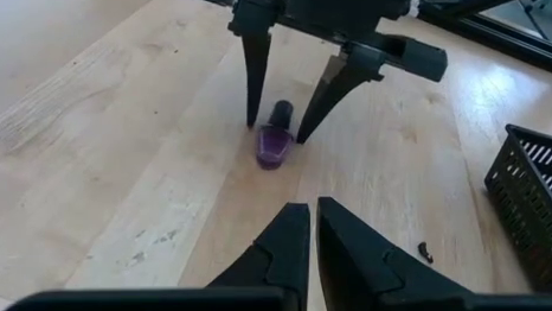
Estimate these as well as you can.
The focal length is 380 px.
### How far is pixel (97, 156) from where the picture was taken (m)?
Close to 0.232 m.

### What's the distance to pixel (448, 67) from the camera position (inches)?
18.9 in.

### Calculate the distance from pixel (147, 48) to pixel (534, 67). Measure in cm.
It comes to 56.3 cm.

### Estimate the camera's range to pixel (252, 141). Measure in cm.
28.0 cm from the camera.

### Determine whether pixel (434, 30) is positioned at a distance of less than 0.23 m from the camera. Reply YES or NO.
NO

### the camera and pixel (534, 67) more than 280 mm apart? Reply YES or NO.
YES

